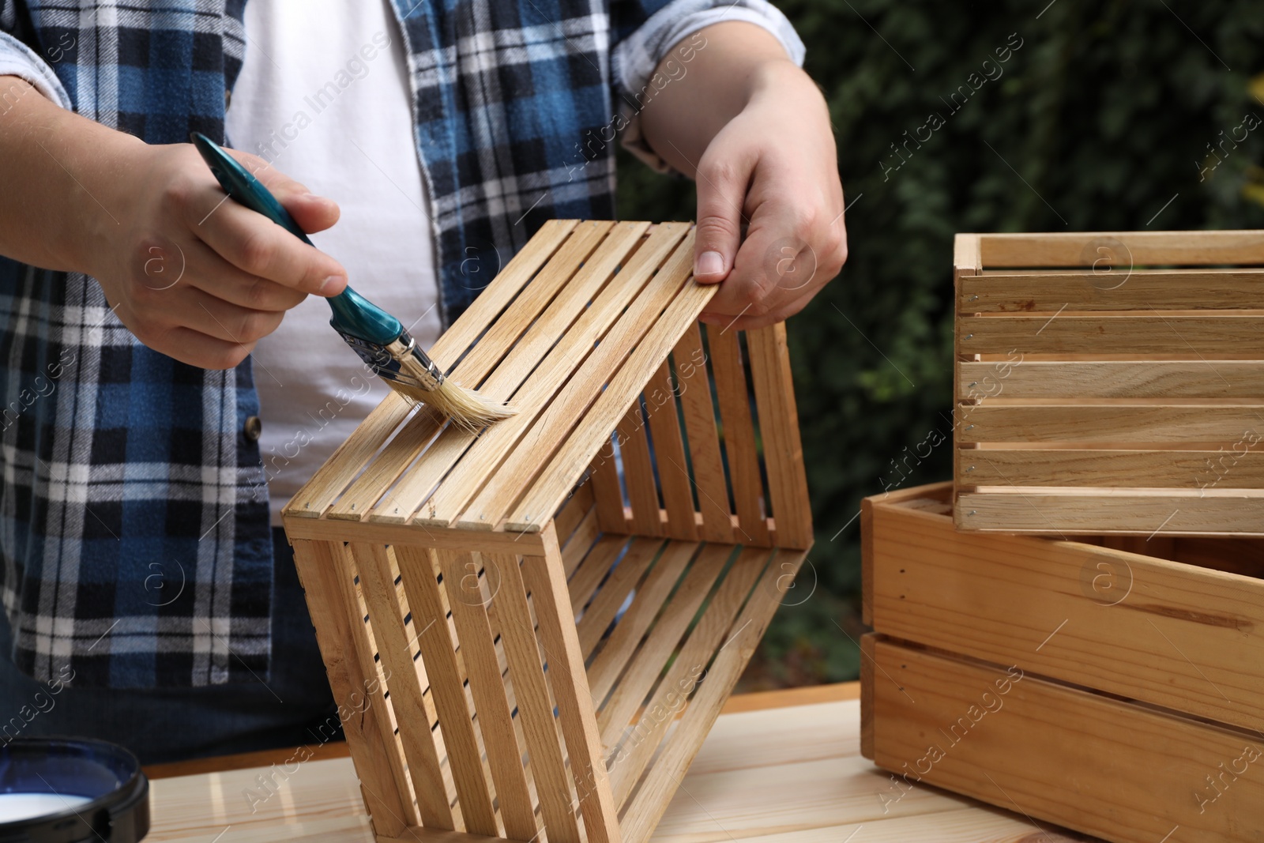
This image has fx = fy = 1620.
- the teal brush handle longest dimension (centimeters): 14
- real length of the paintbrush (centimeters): 20
